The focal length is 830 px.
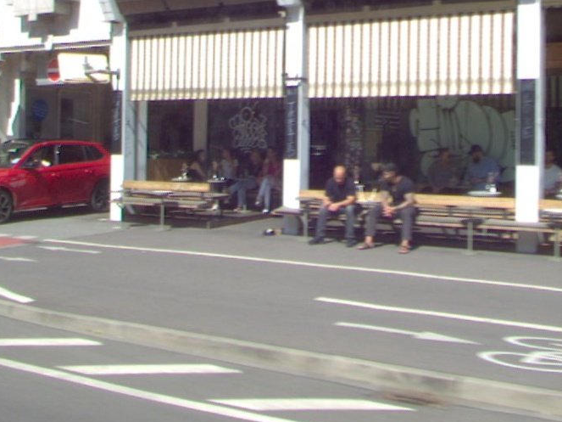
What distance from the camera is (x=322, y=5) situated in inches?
546

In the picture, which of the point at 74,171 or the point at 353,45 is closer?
the point at 353,45

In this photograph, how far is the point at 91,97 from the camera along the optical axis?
20.6 meters

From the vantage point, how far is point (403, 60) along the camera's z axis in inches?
507

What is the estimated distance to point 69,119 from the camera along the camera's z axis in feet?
67.1

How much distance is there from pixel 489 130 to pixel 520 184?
311 centimetres

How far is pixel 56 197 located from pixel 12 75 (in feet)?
11.8

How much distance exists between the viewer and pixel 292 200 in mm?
14043

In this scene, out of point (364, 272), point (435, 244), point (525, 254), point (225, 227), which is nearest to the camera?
point (364, 272)

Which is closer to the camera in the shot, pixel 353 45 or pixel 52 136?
pixel 353 45

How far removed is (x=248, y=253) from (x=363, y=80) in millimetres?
3586

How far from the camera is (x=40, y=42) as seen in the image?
17475 mm

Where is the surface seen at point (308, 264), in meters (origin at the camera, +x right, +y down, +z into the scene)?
(0.36, 0.64, 10.56)

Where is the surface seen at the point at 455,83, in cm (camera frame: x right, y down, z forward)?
(266, -185, 1245)

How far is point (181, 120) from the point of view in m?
23.4

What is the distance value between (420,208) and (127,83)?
21.2 ft

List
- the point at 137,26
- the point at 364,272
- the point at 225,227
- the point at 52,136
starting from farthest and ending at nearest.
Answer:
1. the point at 52,136
2. the point at 137,26
3. the point at 225,227
4. the point at 364,272

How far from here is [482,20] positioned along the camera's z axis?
40.0 ft

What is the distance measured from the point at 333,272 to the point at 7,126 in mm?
11314

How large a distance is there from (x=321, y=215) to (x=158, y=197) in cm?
387

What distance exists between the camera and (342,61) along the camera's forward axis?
13509 mm

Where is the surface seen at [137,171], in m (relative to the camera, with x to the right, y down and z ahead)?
(-2.79, -0.77, 16.35)

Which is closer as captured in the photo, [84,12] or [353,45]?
[353,45]
